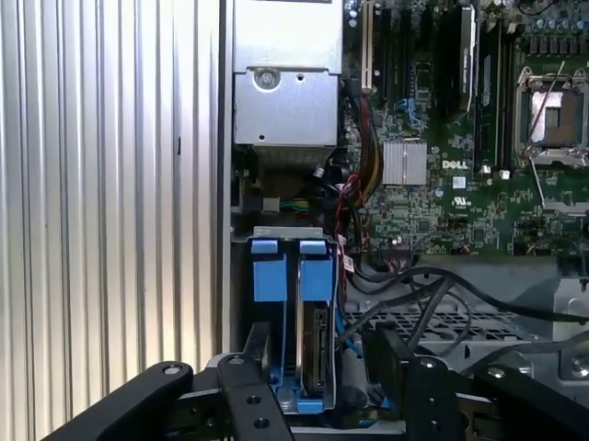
Let me check the distance from point (62,17) to point (340,34). (in mm)
=> 327mm
How far into the scene is point (62,17), counting from the camera? (in mm)
=> 376mm
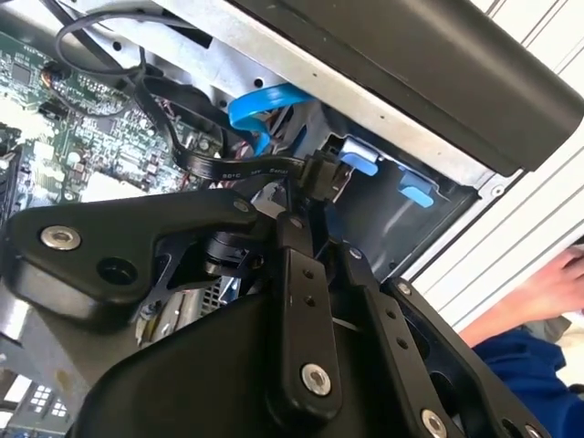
Let me check the distance from point (547,171) to point (556,100). (in mm)
=> 256mm
How far into the scene is point (401,35), counting from the camera? (in mm)
=> 111mm
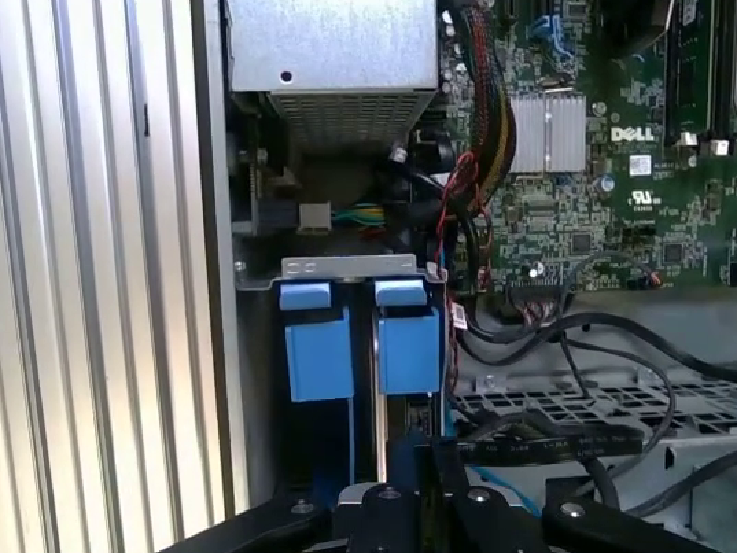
Let me check the distance from point (161,88) to point (58,426). (in mm)
=> 216mm
How far into the scene is point (238,61), counting from the camera? (in mm)
=> 163mm
